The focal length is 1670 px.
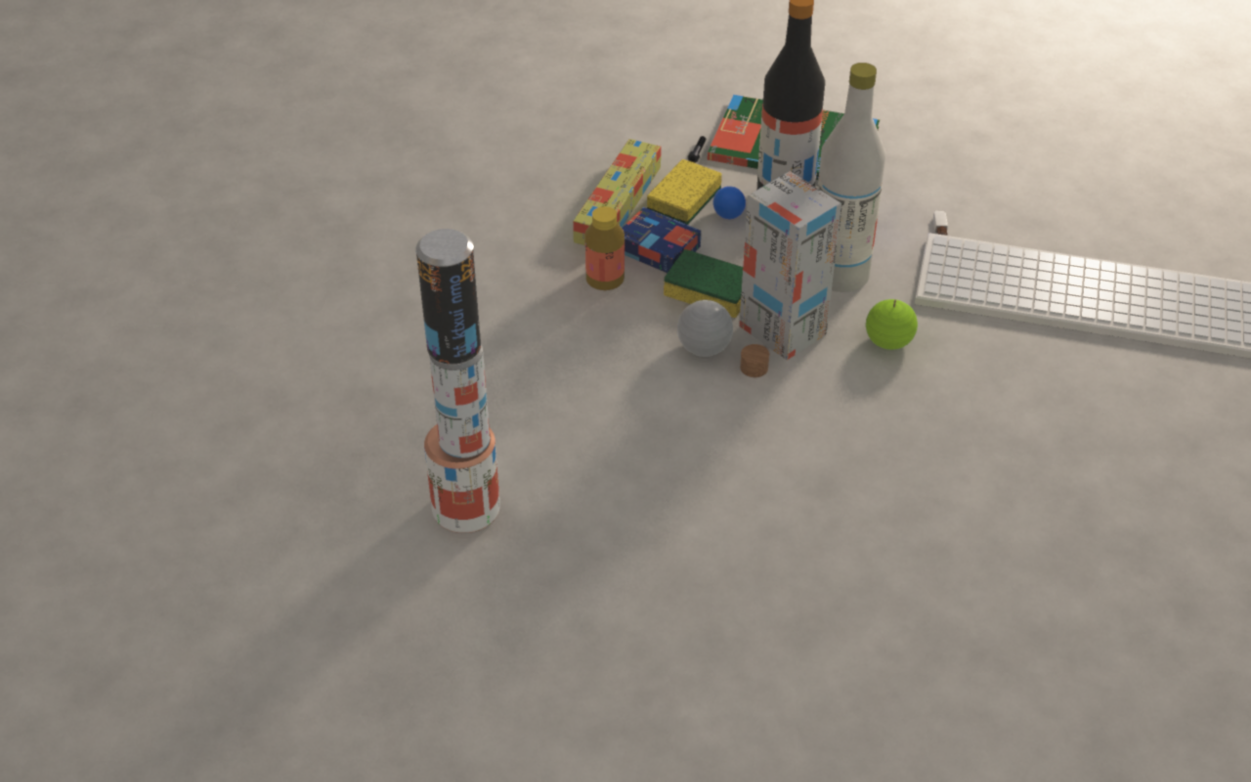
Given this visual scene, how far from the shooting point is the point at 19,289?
2083 mm

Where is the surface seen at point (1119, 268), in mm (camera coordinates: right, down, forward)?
(617, -153, 2087)

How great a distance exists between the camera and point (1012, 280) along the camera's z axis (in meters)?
2.071

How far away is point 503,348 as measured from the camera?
200.7 cm

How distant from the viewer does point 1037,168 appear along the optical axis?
2.262 metres

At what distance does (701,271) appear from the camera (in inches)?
81.24

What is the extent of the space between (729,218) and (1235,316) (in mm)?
635

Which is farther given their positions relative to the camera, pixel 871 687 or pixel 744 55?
pixel 744 55

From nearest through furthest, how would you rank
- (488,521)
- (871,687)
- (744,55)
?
1. (871,687)
2. (488,521)
3. (744,55)

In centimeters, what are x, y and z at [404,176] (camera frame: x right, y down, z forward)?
(-29.8, -28.9, 224.9)

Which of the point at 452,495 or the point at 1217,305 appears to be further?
the point at 1217,305

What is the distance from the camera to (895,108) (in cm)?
236.3

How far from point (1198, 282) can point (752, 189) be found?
580 millimetres

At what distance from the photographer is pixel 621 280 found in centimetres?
208.4

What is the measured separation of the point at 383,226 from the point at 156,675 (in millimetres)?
727

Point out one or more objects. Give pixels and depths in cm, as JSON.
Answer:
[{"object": "cylinder", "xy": [754, 361], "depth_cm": 195.8}, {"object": "sponge", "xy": [705, 281], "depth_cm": 205.0}]

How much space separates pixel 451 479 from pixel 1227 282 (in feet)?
3.308

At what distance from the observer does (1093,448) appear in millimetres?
1890
